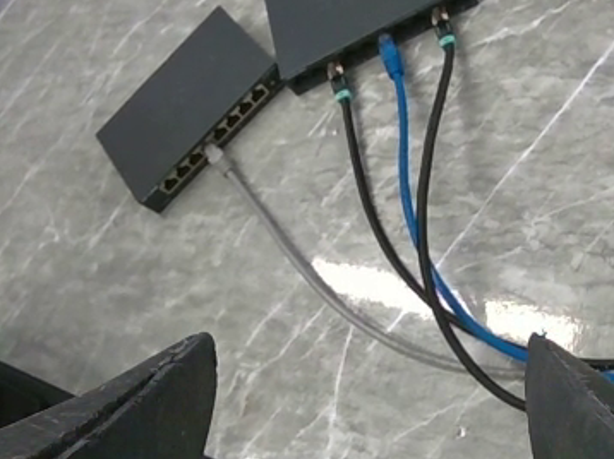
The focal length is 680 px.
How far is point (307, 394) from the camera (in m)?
0.456
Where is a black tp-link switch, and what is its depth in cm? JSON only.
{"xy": [218, 77], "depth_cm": 55.0}
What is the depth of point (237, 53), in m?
0.550
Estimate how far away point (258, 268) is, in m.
0.506
